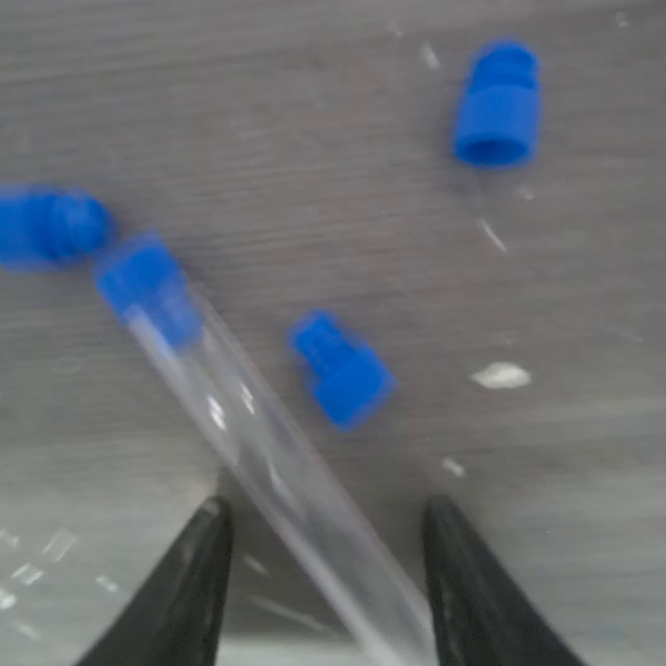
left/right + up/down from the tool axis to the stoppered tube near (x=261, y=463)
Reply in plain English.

0.5 in to the left and 0.4 in up to line up with the stoppered tube near (x=261, y=463).

